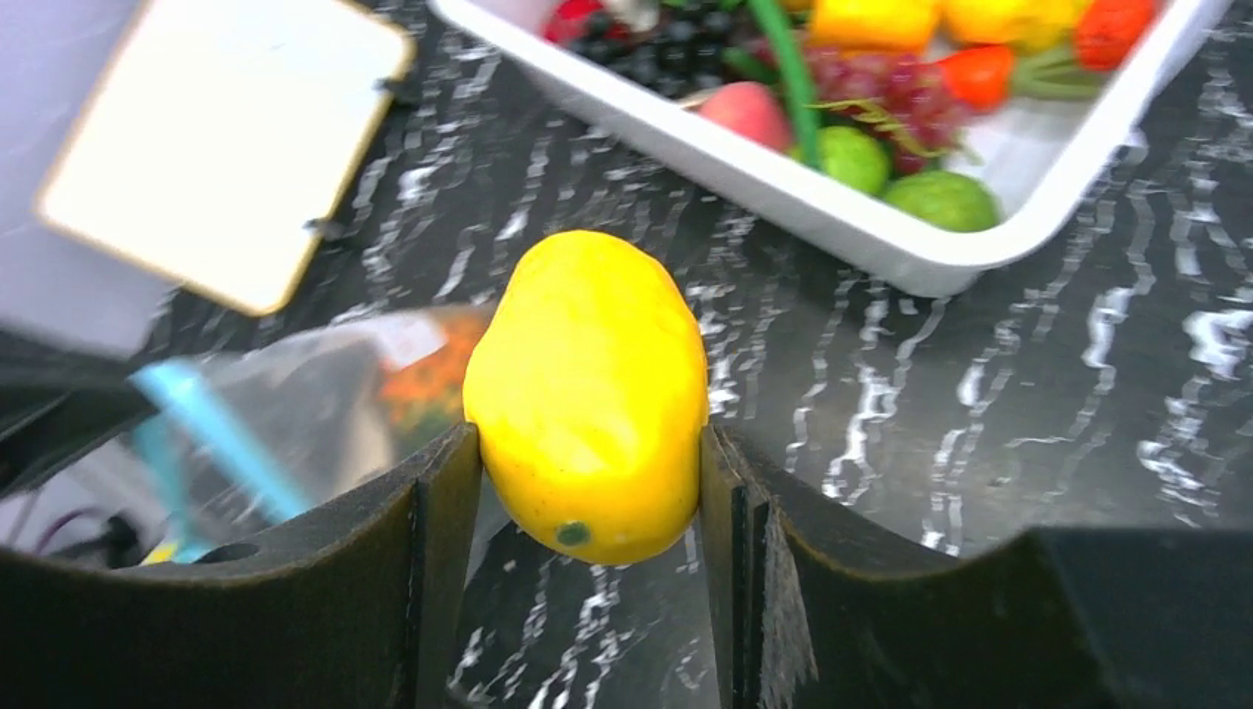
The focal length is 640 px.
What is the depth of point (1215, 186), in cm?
37.9
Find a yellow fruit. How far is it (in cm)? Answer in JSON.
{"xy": [585, 398], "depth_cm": 13.4}
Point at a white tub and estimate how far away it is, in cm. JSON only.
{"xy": [1046, 144], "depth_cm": 41.1}
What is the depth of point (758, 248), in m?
0.468
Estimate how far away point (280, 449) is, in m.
0.263
